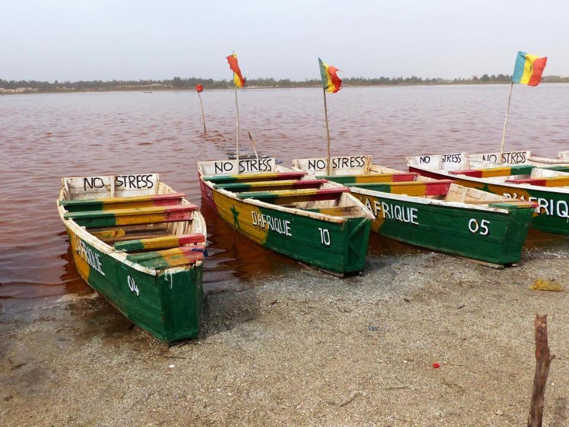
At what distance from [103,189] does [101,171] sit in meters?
8.45

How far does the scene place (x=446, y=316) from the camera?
7.08 metres

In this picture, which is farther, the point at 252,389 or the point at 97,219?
the point at 97,219

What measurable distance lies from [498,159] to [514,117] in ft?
98.6

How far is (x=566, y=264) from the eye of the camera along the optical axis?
9138mm

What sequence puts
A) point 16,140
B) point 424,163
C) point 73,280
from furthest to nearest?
point 16,140, point 424,163, point 73,280

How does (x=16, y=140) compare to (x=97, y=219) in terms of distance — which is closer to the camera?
(x=97, y=219)

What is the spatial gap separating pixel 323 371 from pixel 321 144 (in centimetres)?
2248

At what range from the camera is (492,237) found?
28.5 feet

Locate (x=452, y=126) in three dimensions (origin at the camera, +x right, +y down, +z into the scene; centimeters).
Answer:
(1183, -617, 3538)

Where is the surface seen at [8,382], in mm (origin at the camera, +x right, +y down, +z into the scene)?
(-3191, 1952, 5384)

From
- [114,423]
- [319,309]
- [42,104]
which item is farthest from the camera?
[42,104]

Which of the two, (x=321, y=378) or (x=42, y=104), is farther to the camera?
(x=42, y=104)

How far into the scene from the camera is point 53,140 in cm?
2785

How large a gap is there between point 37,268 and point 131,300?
4123 mm

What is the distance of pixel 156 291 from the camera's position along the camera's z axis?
5.83m

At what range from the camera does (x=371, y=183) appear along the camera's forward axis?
1072cm

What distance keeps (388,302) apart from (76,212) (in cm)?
543

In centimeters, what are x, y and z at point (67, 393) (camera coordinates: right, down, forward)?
(-241, 200, 523)

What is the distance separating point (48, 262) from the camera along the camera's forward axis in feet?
31.6

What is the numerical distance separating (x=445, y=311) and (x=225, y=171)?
798 centimetres

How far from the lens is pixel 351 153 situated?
23900 millimetres

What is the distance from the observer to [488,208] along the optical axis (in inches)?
334
